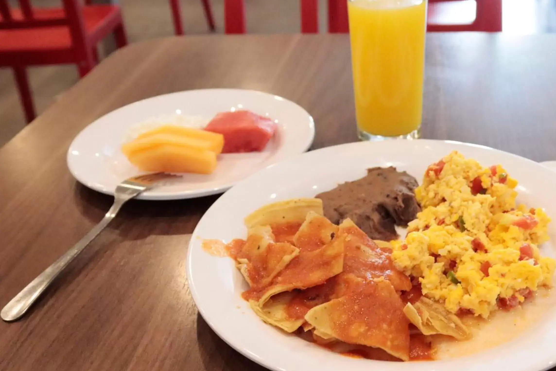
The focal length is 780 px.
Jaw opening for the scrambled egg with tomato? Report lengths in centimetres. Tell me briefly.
I'd estimate 9.0 centimeters.
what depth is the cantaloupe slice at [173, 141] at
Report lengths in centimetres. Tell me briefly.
59.4 centimeters.
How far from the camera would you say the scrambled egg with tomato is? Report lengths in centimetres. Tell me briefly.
50.3 centimeters or so.
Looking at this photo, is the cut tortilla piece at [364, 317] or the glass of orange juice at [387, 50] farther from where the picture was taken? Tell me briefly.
The more distant is the glass of orange juice.
